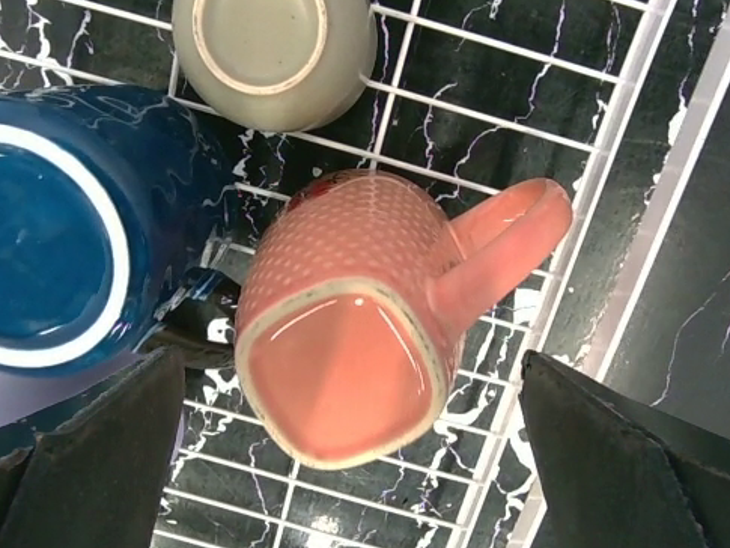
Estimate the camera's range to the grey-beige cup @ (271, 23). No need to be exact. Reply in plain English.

17 cm, roughly.

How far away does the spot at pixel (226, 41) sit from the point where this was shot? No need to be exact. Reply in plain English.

About 17 cm.

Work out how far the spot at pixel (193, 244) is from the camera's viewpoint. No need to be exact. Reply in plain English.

That's 20 cm.

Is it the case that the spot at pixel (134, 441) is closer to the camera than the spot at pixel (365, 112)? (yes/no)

Yes

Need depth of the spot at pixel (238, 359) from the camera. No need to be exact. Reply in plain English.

15 cm, roughly.

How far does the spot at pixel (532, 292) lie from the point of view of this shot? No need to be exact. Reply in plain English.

29 cm or so.

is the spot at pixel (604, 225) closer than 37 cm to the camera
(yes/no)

Yes

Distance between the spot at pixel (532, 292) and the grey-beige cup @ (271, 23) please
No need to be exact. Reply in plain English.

The distance is about 18 cm.

